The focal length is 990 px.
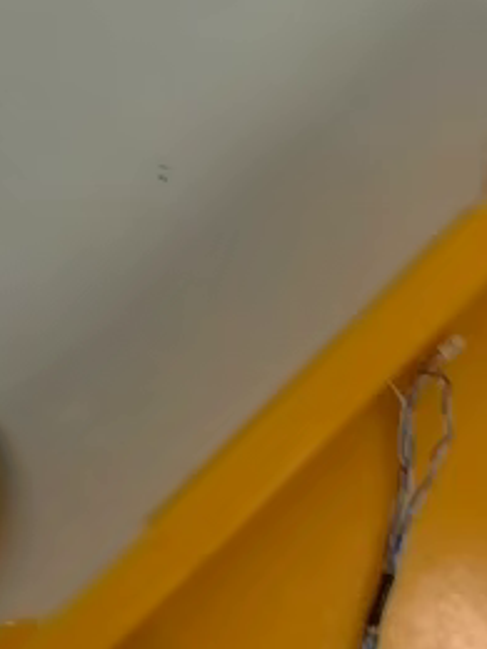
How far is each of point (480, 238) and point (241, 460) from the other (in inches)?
3.38

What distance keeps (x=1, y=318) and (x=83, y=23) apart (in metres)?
0.095

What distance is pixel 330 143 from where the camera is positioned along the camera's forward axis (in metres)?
0.331

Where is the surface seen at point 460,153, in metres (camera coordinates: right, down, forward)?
(0.072, -0.057, 0.344)

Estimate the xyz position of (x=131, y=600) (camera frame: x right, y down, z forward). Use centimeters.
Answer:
(-2.8, 6.9, 24.0)

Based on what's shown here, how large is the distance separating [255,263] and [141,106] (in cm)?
6.1

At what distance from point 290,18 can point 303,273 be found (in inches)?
3.23

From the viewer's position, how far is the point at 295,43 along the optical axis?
1.077 ft

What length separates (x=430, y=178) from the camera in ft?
1.116

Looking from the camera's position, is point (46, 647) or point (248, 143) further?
point (248, 143)

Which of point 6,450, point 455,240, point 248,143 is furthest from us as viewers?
point 248,143

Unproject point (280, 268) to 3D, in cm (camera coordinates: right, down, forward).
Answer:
(1.1, -1.8, 32.5)

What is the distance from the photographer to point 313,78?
1.082ft

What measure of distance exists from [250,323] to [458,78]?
10.9 centimetres

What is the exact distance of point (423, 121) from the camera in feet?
1.116

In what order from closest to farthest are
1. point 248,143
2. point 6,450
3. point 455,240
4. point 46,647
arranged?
point 46,647 < point 455,240 < point 6,450 < point 248,143

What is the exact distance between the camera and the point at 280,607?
31.9 cm

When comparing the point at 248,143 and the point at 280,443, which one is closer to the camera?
the point at 280,443

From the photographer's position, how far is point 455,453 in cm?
33.9

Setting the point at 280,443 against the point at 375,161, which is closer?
the point at 280,443

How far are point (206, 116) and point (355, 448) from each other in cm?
11.8

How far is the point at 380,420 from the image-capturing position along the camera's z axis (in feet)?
1.085

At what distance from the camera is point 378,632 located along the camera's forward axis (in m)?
0.325
